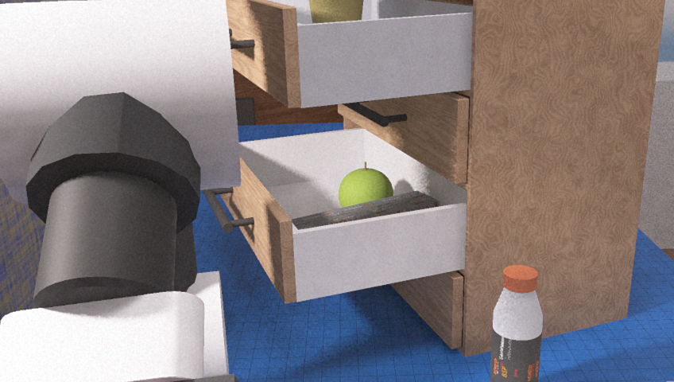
> How far back from the lens is the surface at <243, 337>? Use cm. Round it.
80
> Need the farther of the surface at <224, 361> and the bottle near <517, 328> from the camera.
bottle near <517, 328>
> What's the distance from my viewpoint to the surface at <276, 64>? Use cm. Round it.
62
